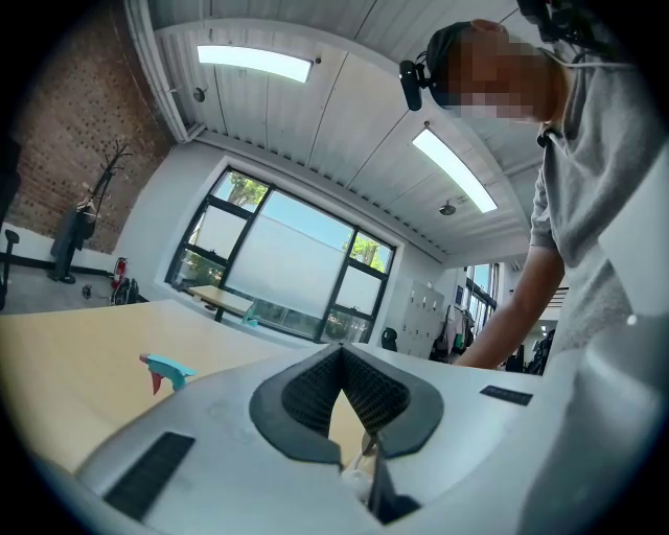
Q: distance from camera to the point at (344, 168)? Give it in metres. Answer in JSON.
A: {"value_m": 2.05}
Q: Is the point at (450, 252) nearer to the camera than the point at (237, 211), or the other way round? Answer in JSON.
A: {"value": "point at (237, 211)"}
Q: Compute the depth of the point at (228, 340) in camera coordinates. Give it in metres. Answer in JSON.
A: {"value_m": 0.63}
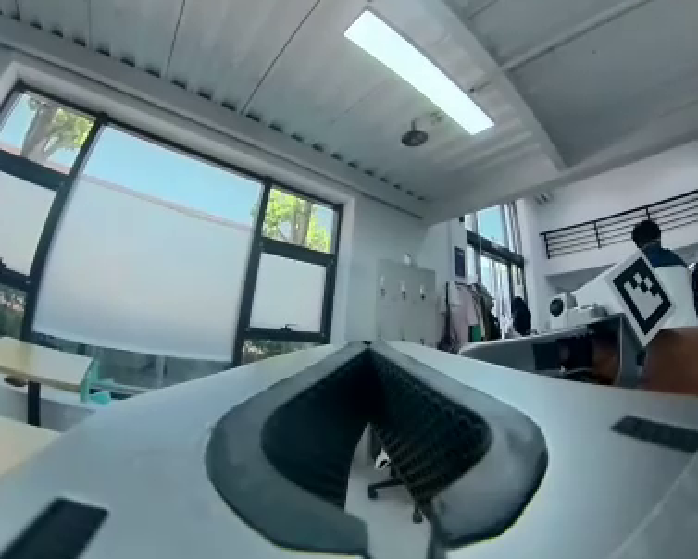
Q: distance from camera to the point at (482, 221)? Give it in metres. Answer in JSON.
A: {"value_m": 5.57}
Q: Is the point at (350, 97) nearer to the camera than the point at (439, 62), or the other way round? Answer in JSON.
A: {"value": "point at (439, 62)"}
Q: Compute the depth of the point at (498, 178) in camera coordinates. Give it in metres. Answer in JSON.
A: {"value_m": 2.80}
